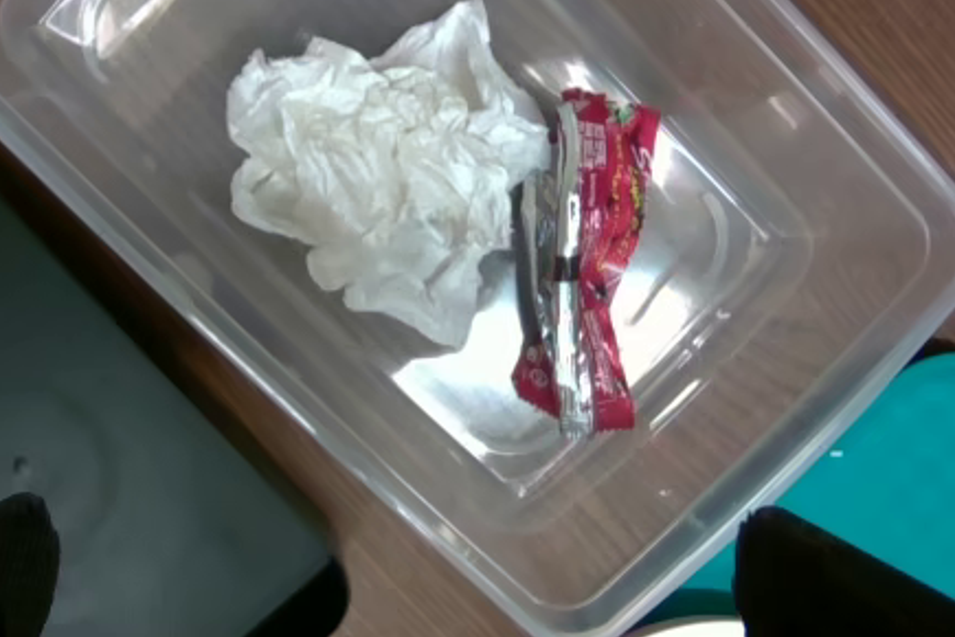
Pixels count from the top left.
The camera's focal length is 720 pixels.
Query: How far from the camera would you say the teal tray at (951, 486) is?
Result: 12.8 inches.
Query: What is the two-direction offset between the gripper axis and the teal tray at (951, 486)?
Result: Right 10.0 inches and down 6.1 inches.
